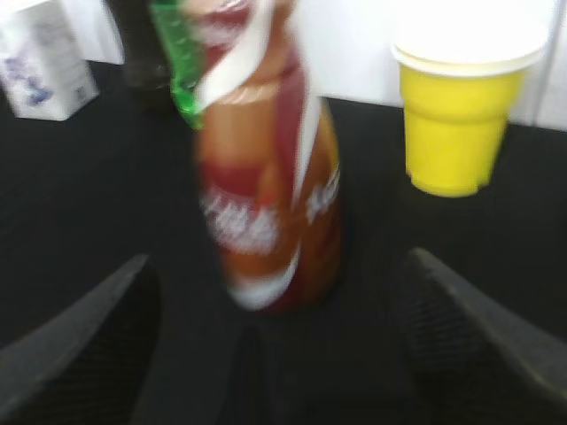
Input: Would you say the spot at [266, 178] or the spot at [466, 120] is farther from the camera?
Output: the spot at [466, 120]
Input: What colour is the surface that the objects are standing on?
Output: The surface is black.
Input: Is the yellow cup at [466, 115] out past 20 inches from the camera?
Output: no
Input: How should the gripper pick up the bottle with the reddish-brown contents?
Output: Close the fingers gently around the sides of its body and keep it upright as it is lifted.
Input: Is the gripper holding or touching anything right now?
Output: No, the gripper's fingers are open and nothing is between them.
Input: how far is the yellow cup at [466, 115] from the spot at [266, 178] in real life
Output: 5.8 inches
